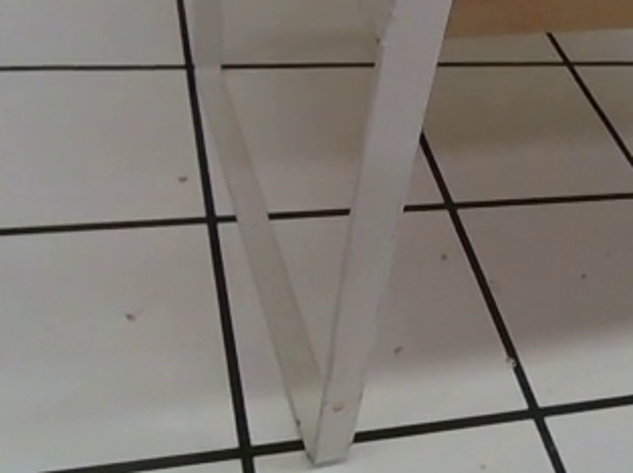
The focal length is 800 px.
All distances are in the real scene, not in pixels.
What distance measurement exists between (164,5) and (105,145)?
0.364ft

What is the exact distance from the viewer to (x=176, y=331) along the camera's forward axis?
277mm

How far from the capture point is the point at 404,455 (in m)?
0.254

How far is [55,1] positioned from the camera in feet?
1.321

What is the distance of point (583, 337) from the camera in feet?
0.969

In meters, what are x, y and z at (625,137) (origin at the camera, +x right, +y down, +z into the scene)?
(0.152, -0.048, 0.383)

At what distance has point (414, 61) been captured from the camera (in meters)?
0.146

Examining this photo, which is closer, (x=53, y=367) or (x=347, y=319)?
(x=347, y=319)

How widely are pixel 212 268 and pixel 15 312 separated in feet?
0.227

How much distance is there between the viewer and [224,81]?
37.4cm

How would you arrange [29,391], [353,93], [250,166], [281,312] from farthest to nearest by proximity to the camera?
1. [353,93]
2. [250,166]
3. [281,312]
4. [29,391]

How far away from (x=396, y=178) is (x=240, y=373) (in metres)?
0.124

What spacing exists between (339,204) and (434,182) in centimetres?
4.6

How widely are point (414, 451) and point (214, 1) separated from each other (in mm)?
208

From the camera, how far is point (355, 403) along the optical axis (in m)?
0.225

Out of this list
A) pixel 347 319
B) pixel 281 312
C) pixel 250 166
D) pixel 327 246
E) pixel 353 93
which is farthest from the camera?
pixel 353 93

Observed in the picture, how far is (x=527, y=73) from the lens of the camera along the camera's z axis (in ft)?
1.349

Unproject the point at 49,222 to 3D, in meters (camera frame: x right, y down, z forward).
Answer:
(-0.100, -0.005, 0.304)

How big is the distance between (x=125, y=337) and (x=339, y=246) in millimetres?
89

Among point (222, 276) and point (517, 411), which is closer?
point (517, 411)

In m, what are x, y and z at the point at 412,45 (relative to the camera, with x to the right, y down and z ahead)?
(0.017, -0.035, 0.143)

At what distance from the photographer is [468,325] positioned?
29.3 centimetres

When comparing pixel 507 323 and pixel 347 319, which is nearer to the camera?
pixel 347 319
